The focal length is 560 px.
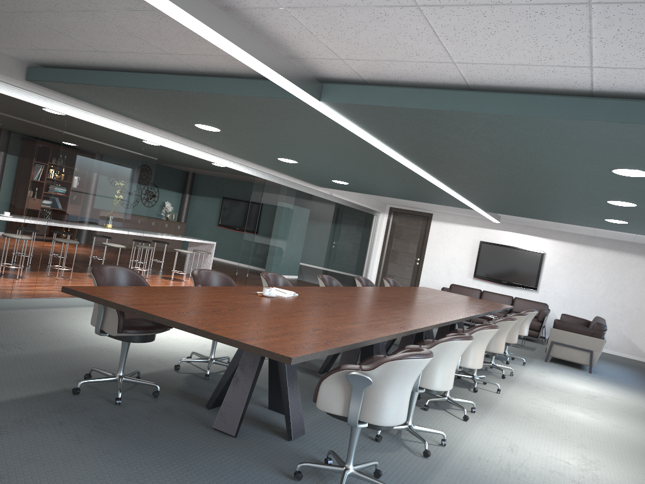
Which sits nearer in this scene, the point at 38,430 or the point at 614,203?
the point at 38,430

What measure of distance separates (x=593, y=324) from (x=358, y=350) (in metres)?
4.98

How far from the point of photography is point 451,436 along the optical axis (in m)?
3.91

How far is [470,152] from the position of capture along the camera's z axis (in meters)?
4.20

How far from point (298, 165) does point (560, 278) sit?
6.77 meters

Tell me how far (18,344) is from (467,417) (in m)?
3.42

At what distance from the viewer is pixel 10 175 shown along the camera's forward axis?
4942 mm

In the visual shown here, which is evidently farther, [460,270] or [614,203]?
[460,270]

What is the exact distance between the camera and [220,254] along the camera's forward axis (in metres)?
15.0

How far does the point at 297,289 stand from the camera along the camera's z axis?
4.84 meters

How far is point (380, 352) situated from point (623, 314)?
8059 millimetres

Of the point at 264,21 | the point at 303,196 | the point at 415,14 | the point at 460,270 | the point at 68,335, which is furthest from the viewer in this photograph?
the point at 460,270

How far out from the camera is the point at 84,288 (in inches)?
114

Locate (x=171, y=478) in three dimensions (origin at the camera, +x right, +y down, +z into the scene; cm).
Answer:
(-69, 107, 253)

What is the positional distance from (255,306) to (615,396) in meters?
5.17

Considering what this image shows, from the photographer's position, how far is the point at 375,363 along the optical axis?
8.36 feet

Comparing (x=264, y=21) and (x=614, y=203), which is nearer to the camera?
(x=264, y=21)

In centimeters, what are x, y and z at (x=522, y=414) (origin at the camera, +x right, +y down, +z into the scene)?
(174, 151, 487)

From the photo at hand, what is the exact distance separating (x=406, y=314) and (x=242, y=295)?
4.69 ft

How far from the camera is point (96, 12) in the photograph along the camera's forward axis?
312 centimetres

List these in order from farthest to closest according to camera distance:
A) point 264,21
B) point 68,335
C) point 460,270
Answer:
point 460,270
point 68,335
point 264,21

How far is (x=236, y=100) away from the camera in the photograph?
13.0 ft

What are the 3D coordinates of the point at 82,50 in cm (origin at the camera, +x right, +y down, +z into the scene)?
(-173, -138, 403)
